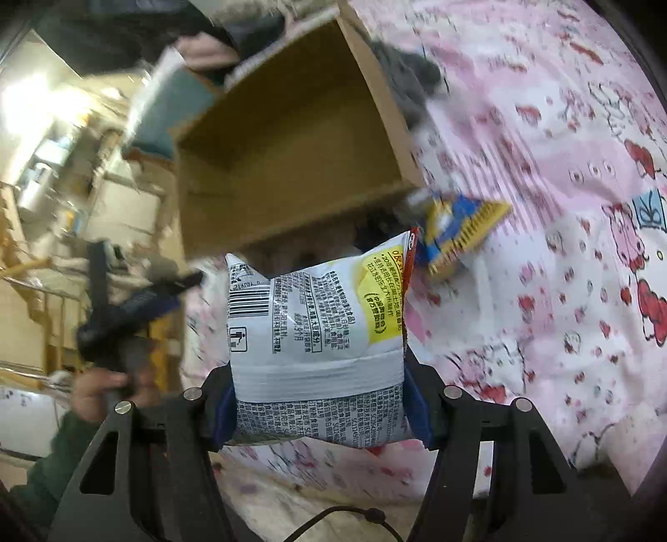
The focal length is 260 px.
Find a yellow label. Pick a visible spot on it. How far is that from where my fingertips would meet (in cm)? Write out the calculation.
Where the fingertips would meet: pixel (325, 348), depth ≈ 12.9 cm
Yellow label: pixel (380, 269), depth ≈ 10.4 cm
Ahead = object depth - fingertip depth = 10.4 - 12.9 = -2.5 cm
Right of the fingertips ≈ 2.3 cm
Down from the fingertips ≈ -4.0 cm
Total distance = √(ahead² + right² + down²) = √((-2.5)² + 2.3² + (-4.0)²) = 5.2 cm
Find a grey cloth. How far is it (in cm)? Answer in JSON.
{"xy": [413, 78], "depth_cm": 22.0}
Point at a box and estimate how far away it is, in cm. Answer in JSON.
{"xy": [307, 144], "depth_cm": 29.4}
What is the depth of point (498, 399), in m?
0.153
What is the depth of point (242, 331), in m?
0.087
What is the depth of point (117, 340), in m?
0.176
